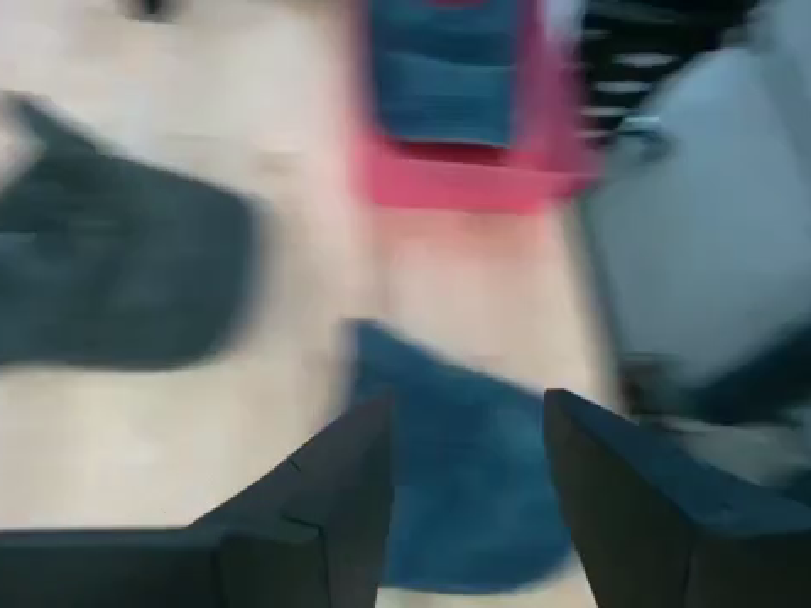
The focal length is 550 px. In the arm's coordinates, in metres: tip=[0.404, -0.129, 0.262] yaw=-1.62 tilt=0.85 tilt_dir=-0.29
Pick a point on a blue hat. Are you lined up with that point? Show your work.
Blue hat: pixel (460, 507)
Spot straight below the gripper: (316, 527)
Offset right in the picture ≈ 0.077 m
Offset up in the picture ≈ 0.009 m
Picture right, in the arm's axes = (cos(yaw), sin(yaw)) = (cos(-1.62), sin(-1.62)) = (-0.049, -0.999)
Picture up, in the arm's axes = (-sin(yaw), cos(yaw)) = (0.999, -0.049)
Move = offset right × picture right + offset up × picture up = 0.077 × (-0.049, -0.999) + 0.009 × (0.999, -0.049) = (0.005, -0.077) m
Goal = tip + move = (0.404, -0.129) + (0.005, -0.077) = (0.409, -0.206) m
Length of the move = √(0.005² + (-0.077)²) = 0.077 m
Lined up (within 0.02 m)? 0.077 ≥ 0.02, so no
